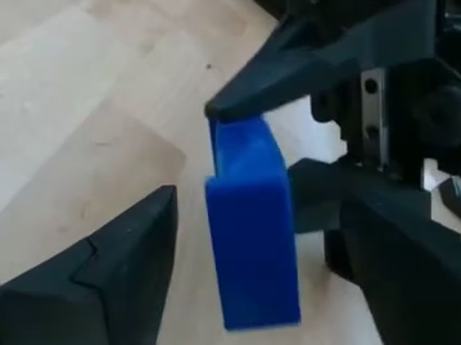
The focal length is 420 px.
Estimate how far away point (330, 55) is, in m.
0.130
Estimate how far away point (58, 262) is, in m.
0.065
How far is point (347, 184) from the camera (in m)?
0.154
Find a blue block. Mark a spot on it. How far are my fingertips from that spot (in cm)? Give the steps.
Where the fingertips would meet: at (257, 199), depth ≈ 11.0 cm
Blue block: at (248, 186), depth ≈ 8.0 cm
Forward = object depth - fingertip depth = 8.0 - 11.0 = -3.0 cm
Right of the fingertips ≈ -0.4 cm
Down from the fingertips ≈ -0.8 cm
Straight-line distance = sqrt(forward^2 + right^2 + down^2) = sqrt((-3.0)^2 + (-0.4)^2 + (-0.8)^2) = 3.1 cm
